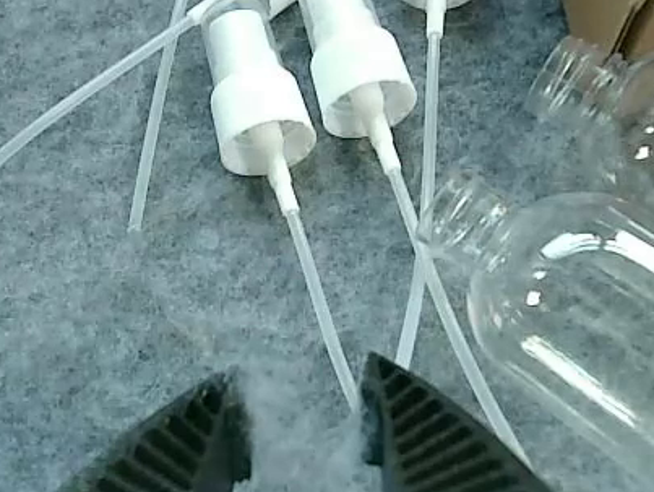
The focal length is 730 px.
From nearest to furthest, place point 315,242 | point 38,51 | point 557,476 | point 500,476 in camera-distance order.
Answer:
1. point 500,476
2. point 557,476
3. point 315,242
4. point 38,51

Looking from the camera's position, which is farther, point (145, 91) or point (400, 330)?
point (145, 91)

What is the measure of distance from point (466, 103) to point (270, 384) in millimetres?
82

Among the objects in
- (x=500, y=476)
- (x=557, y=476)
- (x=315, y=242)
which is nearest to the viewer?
(x=500, y=476)

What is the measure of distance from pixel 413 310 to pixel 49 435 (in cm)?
8.5

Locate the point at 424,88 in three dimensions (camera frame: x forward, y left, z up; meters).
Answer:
(0.183, -0.024, 0.039)

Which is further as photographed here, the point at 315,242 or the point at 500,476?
the point at 315,242

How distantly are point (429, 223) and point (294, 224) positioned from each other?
3.1 centimetres

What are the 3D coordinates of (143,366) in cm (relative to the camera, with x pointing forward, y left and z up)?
(16.2, 4.1, -2.7)

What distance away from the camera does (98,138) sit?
183mm

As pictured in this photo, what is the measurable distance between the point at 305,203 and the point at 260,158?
0.050ft

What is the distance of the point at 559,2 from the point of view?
19.0 centimetres

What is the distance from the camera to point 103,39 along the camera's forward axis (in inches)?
7.59

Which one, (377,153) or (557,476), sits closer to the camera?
(557,476)

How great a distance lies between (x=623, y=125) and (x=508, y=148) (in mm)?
27

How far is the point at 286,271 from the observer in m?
0.168

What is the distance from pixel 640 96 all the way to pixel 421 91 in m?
0.049

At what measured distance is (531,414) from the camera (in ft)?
0.504

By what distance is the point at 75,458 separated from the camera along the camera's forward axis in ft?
0.510

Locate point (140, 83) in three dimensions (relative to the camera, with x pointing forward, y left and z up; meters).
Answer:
(0.188, 0.048, 0.042)

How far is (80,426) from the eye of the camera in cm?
15.8

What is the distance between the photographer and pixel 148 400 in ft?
0.522

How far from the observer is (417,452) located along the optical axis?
103mm
